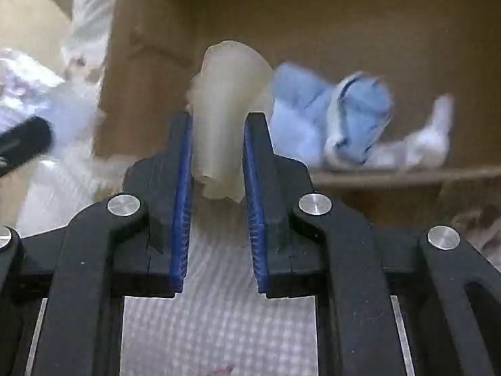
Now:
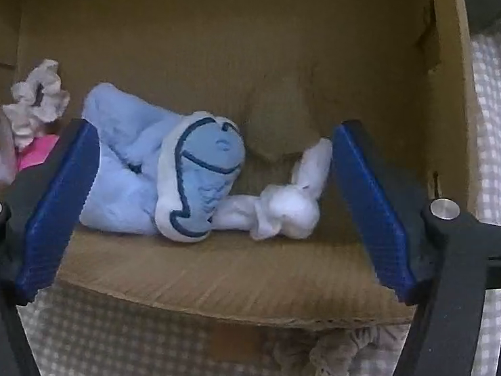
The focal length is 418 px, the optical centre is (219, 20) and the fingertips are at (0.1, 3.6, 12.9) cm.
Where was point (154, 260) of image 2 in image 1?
[330, 175]
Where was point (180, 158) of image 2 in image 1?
[342, 105]
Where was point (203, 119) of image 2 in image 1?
[359, 76]
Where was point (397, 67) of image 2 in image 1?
[494, 43]
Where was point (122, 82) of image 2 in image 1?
[298, 60]
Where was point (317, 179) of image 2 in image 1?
[446, 120]
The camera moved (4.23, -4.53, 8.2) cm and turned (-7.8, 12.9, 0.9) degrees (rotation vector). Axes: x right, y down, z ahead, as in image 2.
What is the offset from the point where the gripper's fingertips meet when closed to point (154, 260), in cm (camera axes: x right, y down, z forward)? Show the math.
Same point in image 1: (330, 175)
Lens distortion: too large to triangulate
Depth by eye ≈ 15.6 cm
Right of the camera ≈ -2.8 cm
Down from the camera ≈ 10.3 cm
Offset = (right, down, depth) − fingertips = (-2.8, 10.3, 15.6) − (0.1, 3.6, 12.9) = (-2.9, 6.7, 2.7) cm
Between the fingers? no
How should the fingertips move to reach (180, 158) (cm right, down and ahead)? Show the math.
Same point in image 1: (342, 105)
Lens distortion: small
Corrected for the turn = (342, 105) rotated by (7.8, -12.9, -0.9) degrees = (244, 44)
Disparity in y = 44 − 158 = -114 px
Pixels from centre = 44 − 20 = 24 px
Depth = (focal length × move down − pixels from centre × move ahead) ÷ disparity = (418 × (-4.53) − 24 × 8.2) ÷ (-114) = (-1893.54 − 196.8) ÷ (-114) = -2090.34 ÷ (-114) = 18.3 cm
Right of the camera ≈ -1.8 cm
Down from the camera ≈ 6.3 cm
Offset = (right, down, depth) − fingertips = (-1.8, 6.3, 18.3) − (0.1, 3.6, 12.9) = (-1.9, 2.7, 5.4) cm
Between the fingers? no
